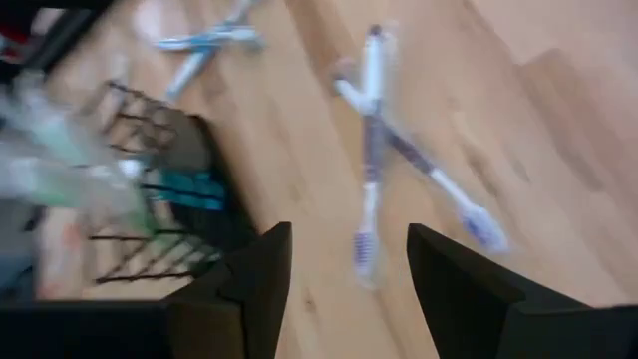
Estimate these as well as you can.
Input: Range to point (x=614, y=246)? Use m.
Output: 0.174 m.
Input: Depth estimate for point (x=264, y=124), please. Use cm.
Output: 31.3 cm.
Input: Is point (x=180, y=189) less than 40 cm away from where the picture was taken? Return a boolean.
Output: True
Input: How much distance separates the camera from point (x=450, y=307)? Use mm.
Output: 77 mm.
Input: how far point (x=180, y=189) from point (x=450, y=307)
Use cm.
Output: 22.2 cm.
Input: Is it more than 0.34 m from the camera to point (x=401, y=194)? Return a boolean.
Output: False
